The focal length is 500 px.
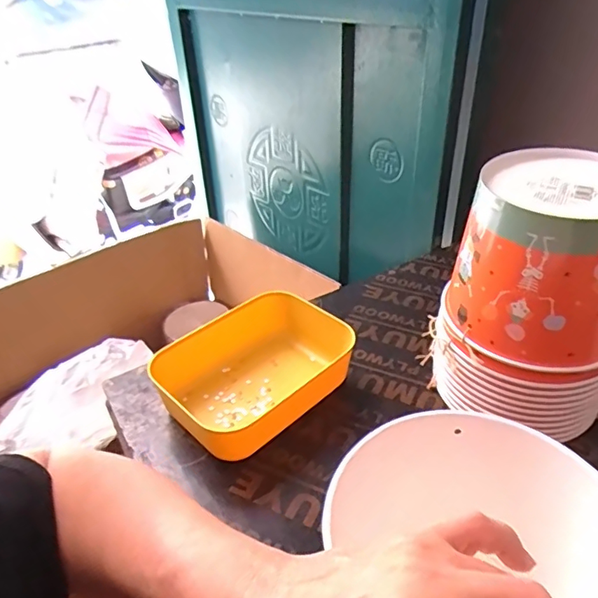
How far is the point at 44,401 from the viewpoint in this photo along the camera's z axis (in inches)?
24.70

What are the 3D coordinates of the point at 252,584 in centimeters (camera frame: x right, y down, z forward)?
(-2.0, 12.1, 21.4)

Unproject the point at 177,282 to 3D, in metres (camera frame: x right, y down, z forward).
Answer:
(-0.296, -0.041, 1.225)

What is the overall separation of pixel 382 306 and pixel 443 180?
0.222m

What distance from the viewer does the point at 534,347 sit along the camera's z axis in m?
0.417

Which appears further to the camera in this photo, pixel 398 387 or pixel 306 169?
pixel 306 169

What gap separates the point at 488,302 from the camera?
0.423m

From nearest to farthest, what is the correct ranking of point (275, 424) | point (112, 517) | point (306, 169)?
1. point (112, 517)
2. point (275, 424)
3. point (306, 169)

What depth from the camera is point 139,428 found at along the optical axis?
0.508 metres

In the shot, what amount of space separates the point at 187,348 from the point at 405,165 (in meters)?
0.466

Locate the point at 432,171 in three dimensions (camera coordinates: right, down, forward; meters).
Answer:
(0.193, -0.184, 0.726)

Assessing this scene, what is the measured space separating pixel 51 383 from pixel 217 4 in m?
0.802

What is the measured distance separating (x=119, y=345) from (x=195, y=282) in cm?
50.7

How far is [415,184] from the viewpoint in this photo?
770 millimetres

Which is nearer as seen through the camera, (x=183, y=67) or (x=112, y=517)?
(x=112, y=517)

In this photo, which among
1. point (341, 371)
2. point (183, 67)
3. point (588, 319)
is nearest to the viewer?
point (588, 319)

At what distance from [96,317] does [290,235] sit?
1.646ft

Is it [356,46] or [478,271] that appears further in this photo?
[356,46]

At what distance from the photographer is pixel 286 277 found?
105.1 cm

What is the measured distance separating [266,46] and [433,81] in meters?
0.388

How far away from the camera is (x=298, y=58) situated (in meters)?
0.876

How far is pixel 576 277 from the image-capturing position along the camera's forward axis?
1.248 feet

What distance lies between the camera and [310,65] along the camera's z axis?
0.850 meters
